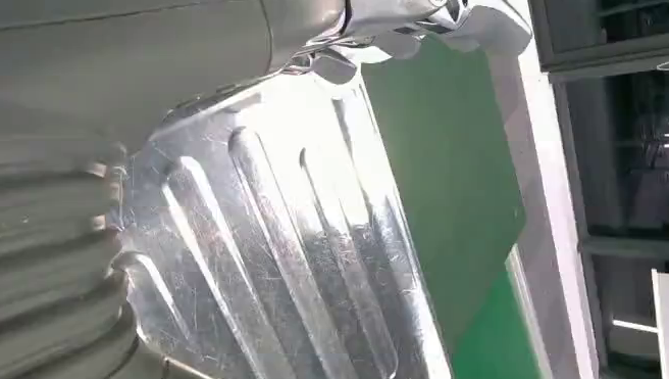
the surface at (198,335) / the surface at (329,201) distance:
11.6 cm
estimated depth of the surface at (329,201):
29.3 cm
camera range to the surface at (359,102):
30.7 cm
the surface at (285,236) depth from viewpoint:
26.4 cm
the surface at (149,296)/the surface at (585,142) closer to camera:
the surface at (149,296)
depth reading for the surface at (198,335):
22.0 cm
distance camera to the surface at (551,183):
229.1 cm
